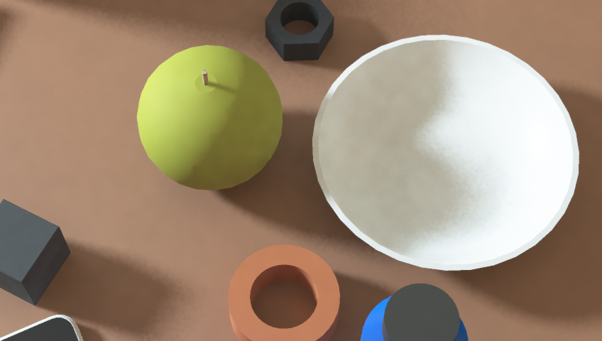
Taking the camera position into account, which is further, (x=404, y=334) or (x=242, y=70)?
(x=242, y=70)

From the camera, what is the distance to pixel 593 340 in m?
0.549

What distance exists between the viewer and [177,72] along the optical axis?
54.1 cm

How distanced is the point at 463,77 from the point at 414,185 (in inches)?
2.59

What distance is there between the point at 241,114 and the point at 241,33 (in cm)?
10.5

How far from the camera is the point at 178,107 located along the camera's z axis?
1.749 ft

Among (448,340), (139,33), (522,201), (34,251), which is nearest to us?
(448,340)

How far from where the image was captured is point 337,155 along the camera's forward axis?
57.7cm

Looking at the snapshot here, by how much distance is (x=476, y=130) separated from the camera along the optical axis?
1.954 ft

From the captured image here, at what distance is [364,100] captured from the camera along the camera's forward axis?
1.944 ft

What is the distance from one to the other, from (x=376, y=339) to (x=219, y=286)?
0.117 meters

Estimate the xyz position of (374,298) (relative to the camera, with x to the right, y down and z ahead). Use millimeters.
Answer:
(36, 62, 558)

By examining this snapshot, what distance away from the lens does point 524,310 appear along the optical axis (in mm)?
555

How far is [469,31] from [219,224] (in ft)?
0.581

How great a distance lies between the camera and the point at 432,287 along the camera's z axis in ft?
1.506

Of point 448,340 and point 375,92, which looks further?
point 375,92

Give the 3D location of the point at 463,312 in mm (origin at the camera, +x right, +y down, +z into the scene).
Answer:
(79, 69, 555)
